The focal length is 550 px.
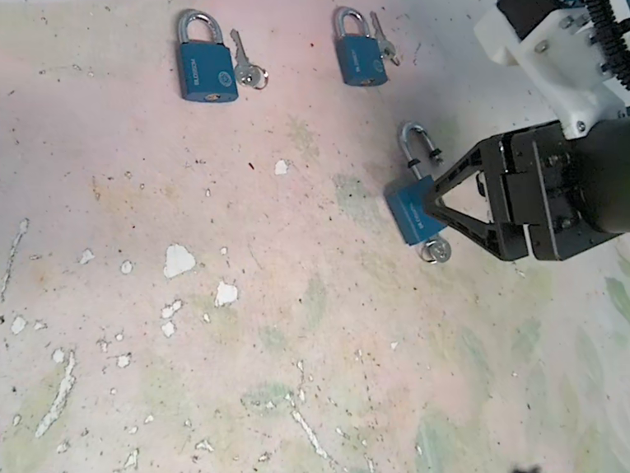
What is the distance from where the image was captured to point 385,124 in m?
0.45

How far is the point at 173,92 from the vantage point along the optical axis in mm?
350

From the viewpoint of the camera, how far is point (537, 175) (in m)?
0.30

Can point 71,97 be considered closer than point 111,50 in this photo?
Yes

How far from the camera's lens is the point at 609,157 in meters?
0.28

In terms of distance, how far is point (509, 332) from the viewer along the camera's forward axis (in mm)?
469

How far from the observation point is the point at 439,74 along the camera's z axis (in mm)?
502

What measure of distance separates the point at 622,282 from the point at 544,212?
32.0 cm

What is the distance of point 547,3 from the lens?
0.30m

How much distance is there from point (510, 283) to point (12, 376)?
37.6 cm

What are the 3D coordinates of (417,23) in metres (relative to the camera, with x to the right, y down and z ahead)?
(0.089, -0.179, 0.504)

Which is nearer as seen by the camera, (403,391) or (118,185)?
(118,185)

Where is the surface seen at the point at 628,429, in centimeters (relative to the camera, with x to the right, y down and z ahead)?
(25.1, 14.4, 52.0)

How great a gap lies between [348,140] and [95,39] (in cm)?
19.7

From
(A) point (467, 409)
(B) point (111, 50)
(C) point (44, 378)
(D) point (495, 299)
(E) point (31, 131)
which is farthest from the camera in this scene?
(D) point (495, 299)

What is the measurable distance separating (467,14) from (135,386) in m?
0.44

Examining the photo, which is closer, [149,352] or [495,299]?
[149,352]

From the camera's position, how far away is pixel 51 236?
28.8 centimetres

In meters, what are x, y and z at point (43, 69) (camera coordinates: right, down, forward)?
(-0.164, -0.093, 0.304)

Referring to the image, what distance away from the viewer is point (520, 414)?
0.45 metres

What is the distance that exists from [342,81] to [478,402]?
24.1 cm

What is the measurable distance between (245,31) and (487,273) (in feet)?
0.85

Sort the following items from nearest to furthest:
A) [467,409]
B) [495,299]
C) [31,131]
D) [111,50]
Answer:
[31,131] → [111,50] → [467,409] → [495,299]
